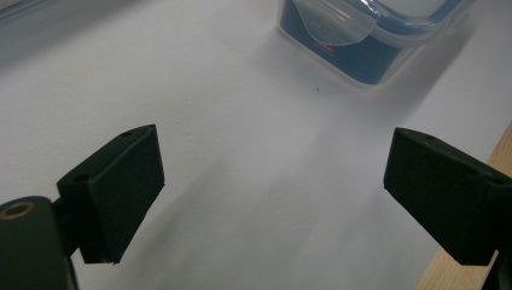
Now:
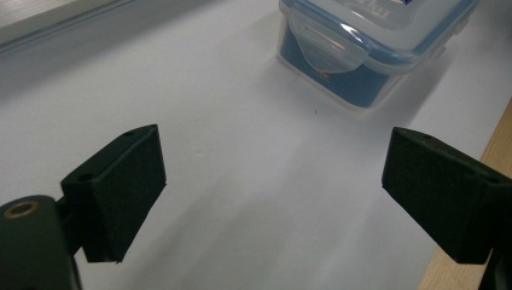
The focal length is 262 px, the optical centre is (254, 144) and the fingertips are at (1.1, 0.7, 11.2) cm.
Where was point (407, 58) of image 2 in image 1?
[422, 27]
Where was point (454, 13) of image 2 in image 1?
out of view
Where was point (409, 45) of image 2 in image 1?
[426, 11]
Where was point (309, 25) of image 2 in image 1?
out of view
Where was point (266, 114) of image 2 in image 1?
[263, 92]
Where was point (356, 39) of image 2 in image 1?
[364, 5]
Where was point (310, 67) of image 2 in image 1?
[312, 39]
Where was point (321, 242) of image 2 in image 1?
[318, 232]
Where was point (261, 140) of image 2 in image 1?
[257, 121]
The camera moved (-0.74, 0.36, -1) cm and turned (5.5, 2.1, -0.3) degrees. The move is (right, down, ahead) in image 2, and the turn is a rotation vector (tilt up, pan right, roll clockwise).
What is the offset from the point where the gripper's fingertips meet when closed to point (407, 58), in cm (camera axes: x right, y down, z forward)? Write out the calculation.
Match in image 1: (422, 27)
Lens distortion: small
Without the rotation = (422, 27) rotated by (-5.5, -2.1, 0.3) degrees = (404, 59)
Parallax in x = 404 - 407 = -3 px, too small to triangulate
Estimated depth ≈ 12.8 cm
Right of the camera = (x - centre x) × depth / focal length = (407 - 254) × 12.8 / 262 = 7.5 cm
Down from the camera = (y - centre y) × depth / focal length = (58 - 144) × 12.8 / 262 = -4.2 cm
Offset = (right, down, depth) - fingertips = (7.5, -4.2, 12.8) - (1.1, 0.7, 11.2) = (6.4, -4.9, 1.6) cm
Between the fingers? no
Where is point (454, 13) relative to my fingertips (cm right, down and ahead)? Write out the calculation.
Match in image 1: out of view, so can't triangulate
Estimated depth ≈ 15.4 cm
Right of the camera ≈ 11.9 cm
Down from the camera ≈ -7.8 cm
Offset = (right, down, depth) - fingertips = (11.9, -7.8, 15.4) - (1.1, 0.7, 11.2) = (10.8, -8.5, 4.2) cm
Between the fingers? no
